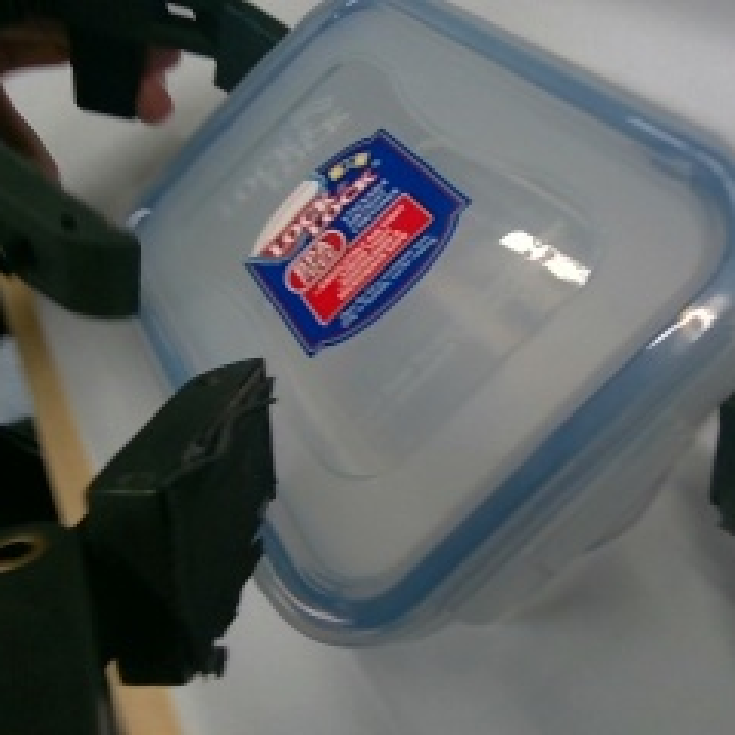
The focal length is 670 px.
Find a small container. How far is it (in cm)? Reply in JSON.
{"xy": [439, 228], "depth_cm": 10.9}
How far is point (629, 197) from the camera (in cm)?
9.7
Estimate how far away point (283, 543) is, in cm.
10.1
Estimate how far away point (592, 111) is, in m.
0.106
